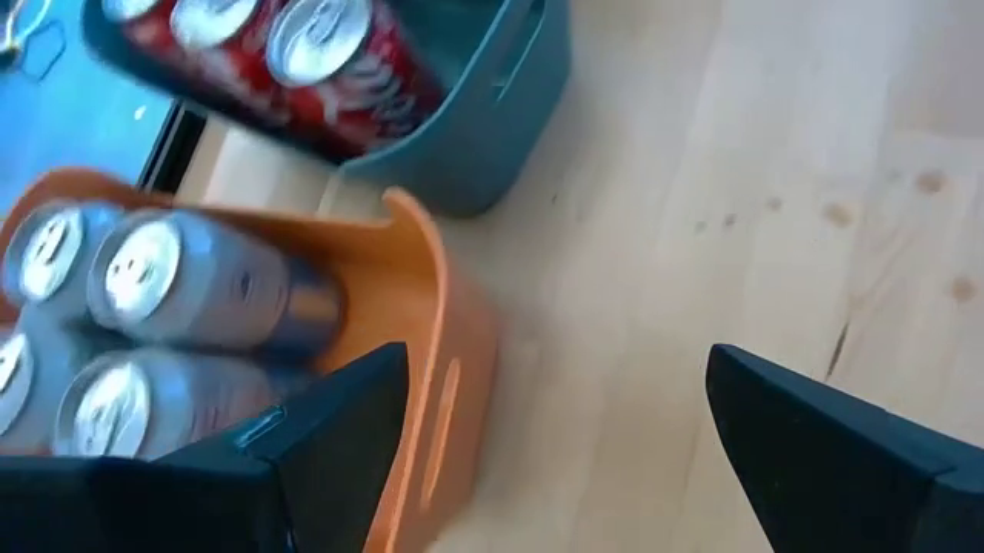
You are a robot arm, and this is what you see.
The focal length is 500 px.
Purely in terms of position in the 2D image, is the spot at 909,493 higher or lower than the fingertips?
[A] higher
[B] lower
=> B
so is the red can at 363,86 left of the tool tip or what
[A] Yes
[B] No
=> A
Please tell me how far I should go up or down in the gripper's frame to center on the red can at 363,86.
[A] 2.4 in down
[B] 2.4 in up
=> B
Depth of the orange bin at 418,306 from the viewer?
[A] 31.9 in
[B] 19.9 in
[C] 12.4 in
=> C
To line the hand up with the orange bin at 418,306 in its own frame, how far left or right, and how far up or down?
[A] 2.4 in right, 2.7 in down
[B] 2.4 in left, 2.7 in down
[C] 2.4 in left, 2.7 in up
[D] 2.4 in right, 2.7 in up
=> B
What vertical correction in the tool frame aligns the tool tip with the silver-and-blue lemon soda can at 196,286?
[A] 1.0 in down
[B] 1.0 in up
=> A
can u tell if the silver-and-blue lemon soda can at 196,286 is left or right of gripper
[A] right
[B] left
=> B
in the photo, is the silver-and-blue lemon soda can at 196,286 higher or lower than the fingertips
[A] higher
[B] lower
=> A
